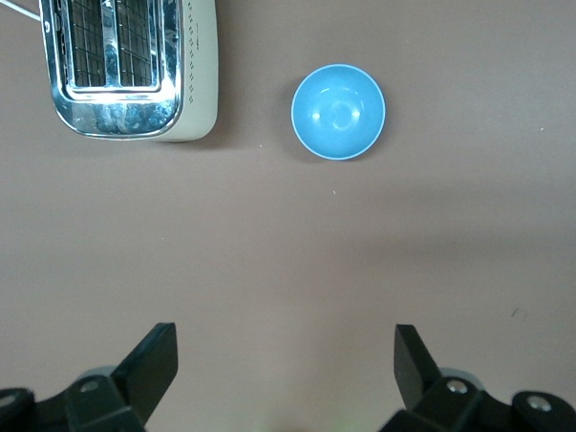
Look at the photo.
- TCP lateral offset to the toaster near (130, 37): 199 mm to the left.
- Aim at the toaster near (130, 37) image vertical direction: Up.
- remaining stroke from the fingertips to the toaster near (130, 37): 288 mm.
